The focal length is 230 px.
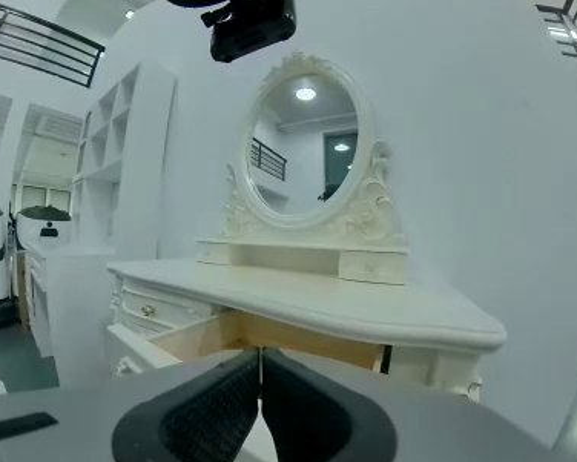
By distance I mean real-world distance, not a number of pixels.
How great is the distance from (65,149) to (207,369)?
5.336m

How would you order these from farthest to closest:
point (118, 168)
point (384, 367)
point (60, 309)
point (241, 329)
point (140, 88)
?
1. point (118, 168)
2. point (140, 88)
3. point (60, 309)
4. point (241, 329)
5. point (384, 367)

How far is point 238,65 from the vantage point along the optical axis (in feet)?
3.271

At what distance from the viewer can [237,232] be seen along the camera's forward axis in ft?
2.959

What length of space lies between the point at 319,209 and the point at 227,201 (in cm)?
39.0

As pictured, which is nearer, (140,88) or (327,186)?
(327,186)

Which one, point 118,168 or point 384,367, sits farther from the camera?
point 118,168

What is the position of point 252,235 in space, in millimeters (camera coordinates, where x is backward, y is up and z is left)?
(-871, -18, 137)

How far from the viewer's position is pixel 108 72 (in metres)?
1.887

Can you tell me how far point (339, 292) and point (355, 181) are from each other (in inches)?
15.37

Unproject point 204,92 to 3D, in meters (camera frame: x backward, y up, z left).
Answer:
(-1.085, 0.752, 0.434)

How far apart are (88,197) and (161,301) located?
1.418 meters

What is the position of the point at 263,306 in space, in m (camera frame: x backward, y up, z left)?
(-0.372, -0.126, 0.041)

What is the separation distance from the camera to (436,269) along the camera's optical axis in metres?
0.624

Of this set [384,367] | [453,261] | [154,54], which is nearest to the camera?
[384,367]

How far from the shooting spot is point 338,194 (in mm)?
739

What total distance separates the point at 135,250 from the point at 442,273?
1306 mm

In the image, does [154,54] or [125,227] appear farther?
[154,54]

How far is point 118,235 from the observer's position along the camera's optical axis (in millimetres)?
957

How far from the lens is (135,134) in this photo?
40.08 inches

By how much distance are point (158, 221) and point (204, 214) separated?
1.172 feet

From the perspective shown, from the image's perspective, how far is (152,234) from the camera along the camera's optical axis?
1.122m

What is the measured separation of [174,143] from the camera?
1.161 metres
